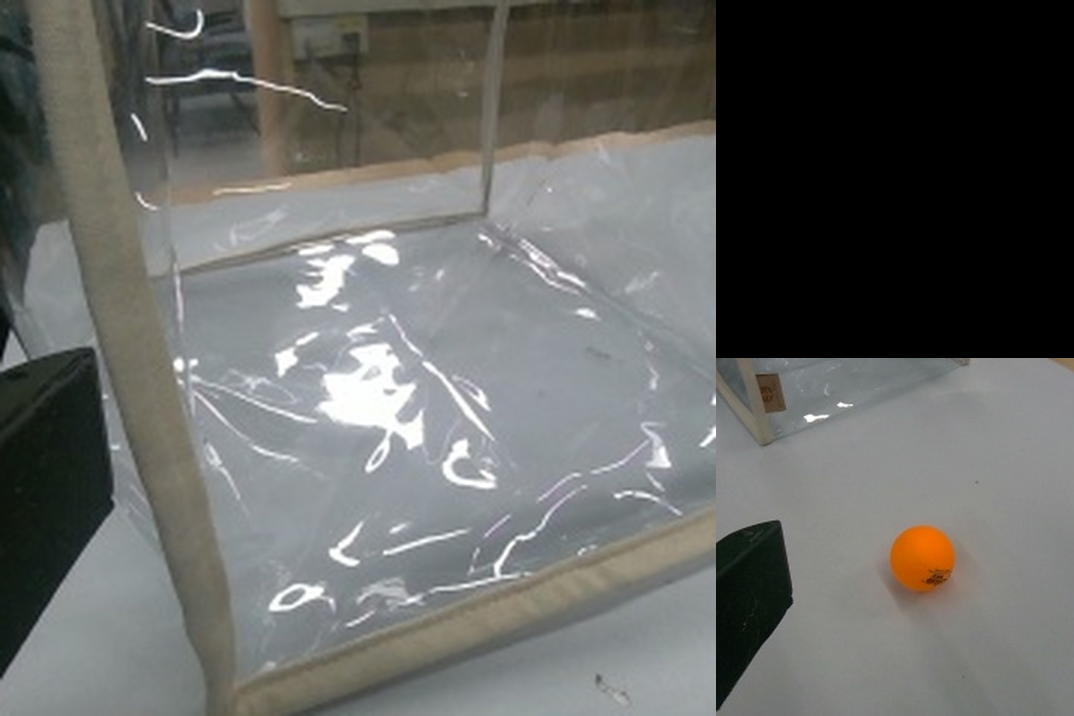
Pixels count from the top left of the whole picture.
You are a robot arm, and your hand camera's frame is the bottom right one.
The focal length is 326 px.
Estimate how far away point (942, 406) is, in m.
0.329
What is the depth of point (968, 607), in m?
0.205
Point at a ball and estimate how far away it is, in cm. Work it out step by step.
Location: (924, 558)
Opposite edges: (889, 558), (955, 558)
Apparent size = 955 - 889 = 66 px
True size ≈ 3.9 cm
Distance from the camera = focal length * true size / apparent size = 326 * 3.9 / 66 = 19.3 cm
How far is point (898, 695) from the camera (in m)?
0.175
